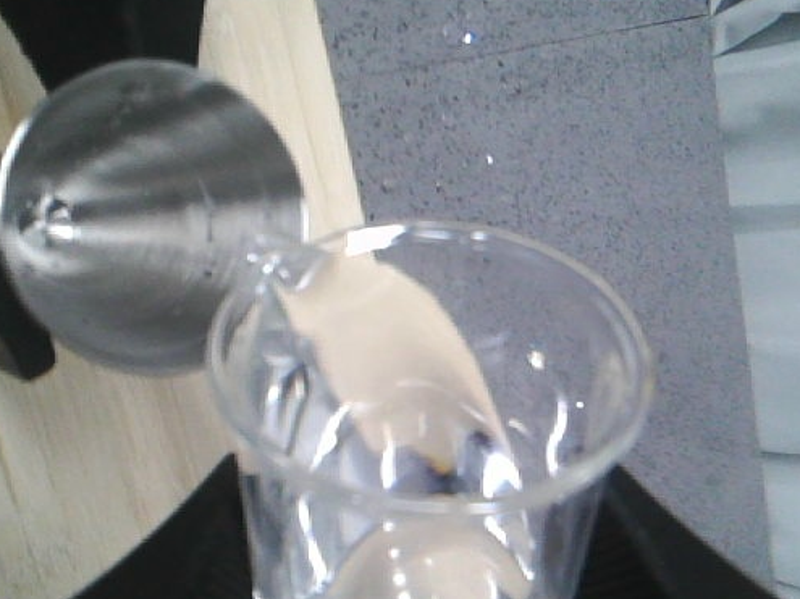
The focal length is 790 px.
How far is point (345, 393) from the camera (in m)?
0.105
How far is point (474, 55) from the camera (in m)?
0.375
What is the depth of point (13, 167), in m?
0.102
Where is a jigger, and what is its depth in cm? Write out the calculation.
Pixel: (147, 178)
Endpoints: (47, 324), (234, 93)
Size in pixels = √((234 − 47)² + (324 − 93)²) = 297 px
Actual size ≈ 4.2 cm
Depth = focal length × actual size ÷ size in pixels = 790 × 4.2 ÷ 297 = 11.2 cm
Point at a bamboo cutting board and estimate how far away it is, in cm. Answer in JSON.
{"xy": [36, 481], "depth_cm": 23.2}
